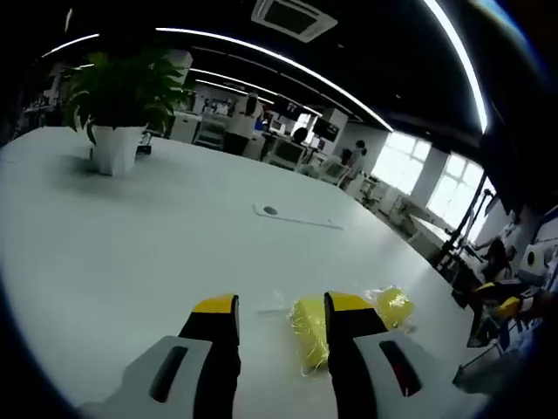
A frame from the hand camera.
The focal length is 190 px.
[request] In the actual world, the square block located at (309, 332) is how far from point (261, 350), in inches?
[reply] about 2.3 inches
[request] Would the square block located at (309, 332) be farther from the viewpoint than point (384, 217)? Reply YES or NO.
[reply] NO
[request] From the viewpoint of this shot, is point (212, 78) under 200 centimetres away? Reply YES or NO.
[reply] NO
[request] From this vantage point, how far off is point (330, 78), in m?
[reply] about 3.478 metres
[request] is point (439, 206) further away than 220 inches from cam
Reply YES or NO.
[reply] NO
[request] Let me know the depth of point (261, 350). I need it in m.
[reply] about 0.163 metres
